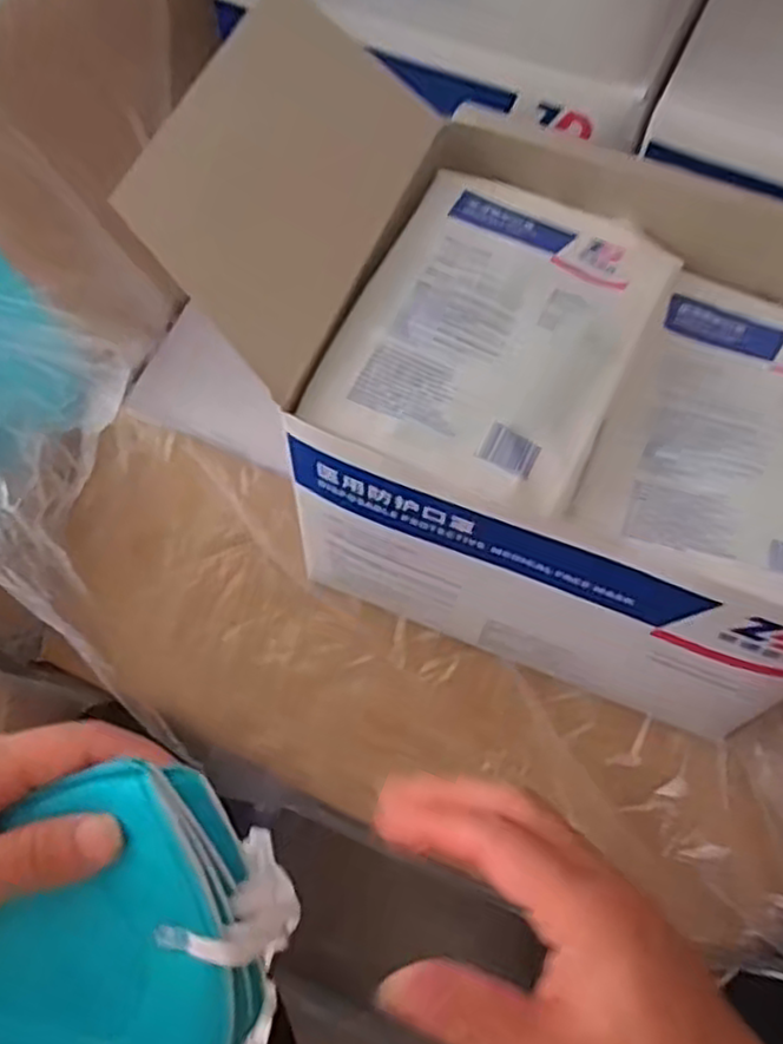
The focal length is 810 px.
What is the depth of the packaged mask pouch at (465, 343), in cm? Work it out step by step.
Endpoints: (564, 205), (431, 478)
Actual span ≈ 14.0 cm
Span in pixels = √((564 - 431)² + (478 - 205)²) = 304 px
Depth = focal length · actual span / span in pixels = 810 · 14.0 / 304 = 37.3 cm
